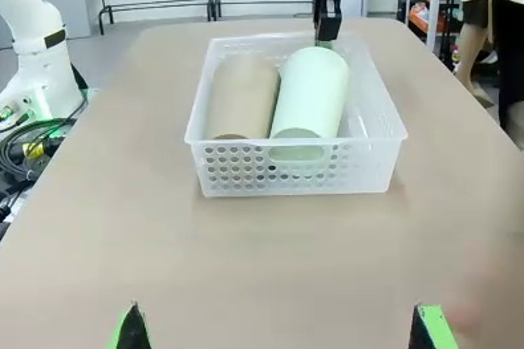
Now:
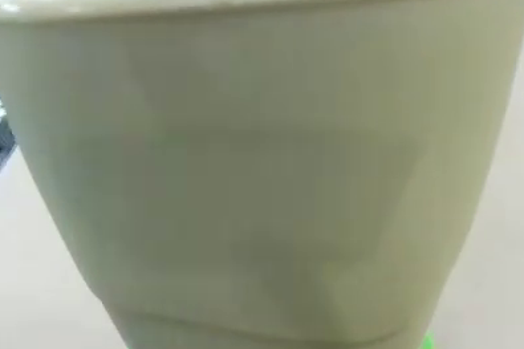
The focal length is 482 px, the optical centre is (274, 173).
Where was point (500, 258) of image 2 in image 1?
[402, 267]
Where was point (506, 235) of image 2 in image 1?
[406, 254]
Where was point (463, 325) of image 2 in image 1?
[376, 303]
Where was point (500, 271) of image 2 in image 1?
[401, 274]
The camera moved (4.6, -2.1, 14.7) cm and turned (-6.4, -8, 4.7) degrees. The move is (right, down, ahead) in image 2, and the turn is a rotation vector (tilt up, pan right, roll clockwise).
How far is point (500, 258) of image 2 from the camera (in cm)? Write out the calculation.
In image 1: (402, 267)
Lens distortion: too large to triangulate
Estimated depth ≈ 24.0 cm
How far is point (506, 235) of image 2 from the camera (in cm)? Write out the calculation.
In image 1: (406, 254)
Lens distortion: too large to triangulate
Estimated depth ≈ 25.1 cm
